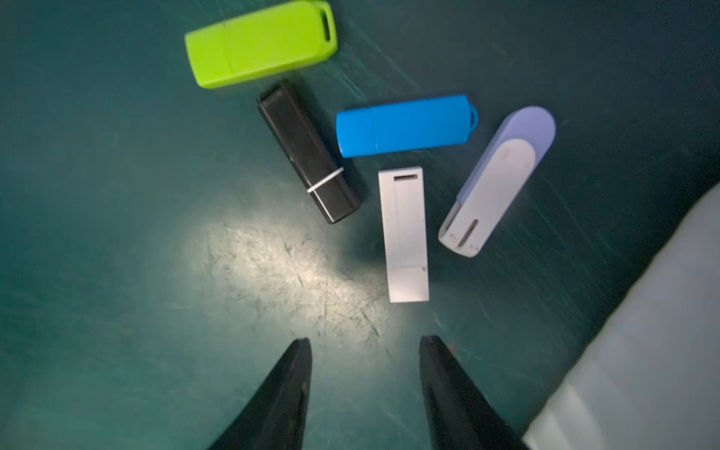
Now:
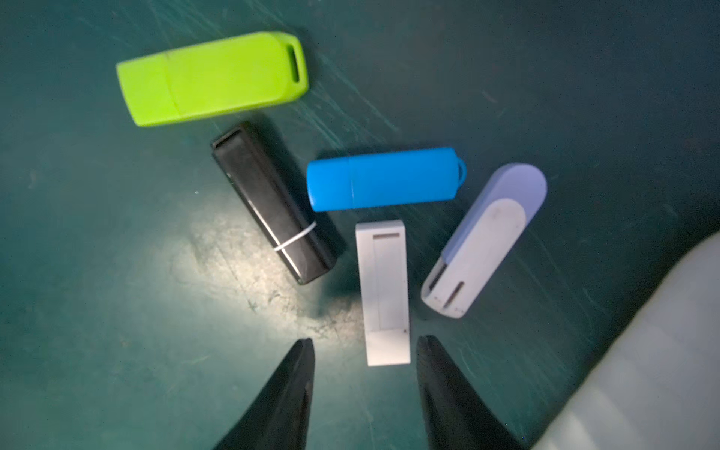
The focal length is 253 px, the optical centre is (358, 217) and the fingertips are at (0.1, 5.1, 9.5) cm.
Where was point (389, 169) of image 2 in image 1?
[407, 116]
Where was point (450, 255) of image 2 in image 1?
[465, 195]
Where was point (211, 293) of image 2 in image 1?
[253, 237]
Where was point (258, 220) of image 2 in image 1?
[294, 165]
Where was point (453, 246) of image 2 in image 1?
[467, 187]
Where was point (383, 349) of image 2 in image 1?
[403, 286]
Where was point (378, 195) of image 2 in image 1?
[398, 140]
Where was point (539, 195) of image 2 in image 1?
[549, 135]
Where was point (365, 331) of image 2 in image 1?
[387, 269]
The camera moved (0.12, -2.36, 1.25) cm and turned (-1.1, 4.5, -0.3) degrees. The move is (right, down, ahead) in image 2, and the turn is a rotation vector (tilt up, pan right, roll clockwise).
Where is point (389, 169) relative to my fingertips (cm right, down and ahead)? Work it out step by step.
Same point in image 1: (407, 116)
Lens distortion: small, but non-square pixels can throw off triangulation
Depth by eye ≈ 8.8 cm
Right of the camera ≈ 1.1 cm
Down from the camera ≈ -1.5 cm
Offset = (right, down, depth) - fingertips = (1.1, -1.5, 8.8) - (0.1, 5.1, 9.5) = (1.0, -6.6, -0.7) cm
Between the fingers? no
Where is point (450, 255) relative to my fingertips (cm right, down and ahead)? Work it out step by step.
Same point in image 1: (465, 195)
Lens distortion: small
Without the rotation = (465, 195) rotated by (1.1, -4.5, 0.3) degrees = (443, 191)
Parallax in y = 191 - 255 = -64 px
Pixels from centre = 191 - 217 = -26 px
Depth = (focal length × move down - pixels from centre × move ahead) / parallax = (253 × (-2.36) - (-26) × 1.25) / (-64) = (-597.08 - (-32.5)) / (-64) = -564.58 / (-64) = 8.8 cm
Right of the camera = (x - centre x) × depth / focal length = (450 - 358) × 8.8 / 253 = 3.2 cm
Down from the camera = (y - centre y) × depth / focal length = (255 - 217) × 8.8 / 253 = 1.3 cm
Offset = (right, down, depth) - fingertips = (3.2, 1.3, 8.8) - (0.1, 5.1, 9.5) = (3.1, -3.8, -0.7) cm
Between the fingers? no
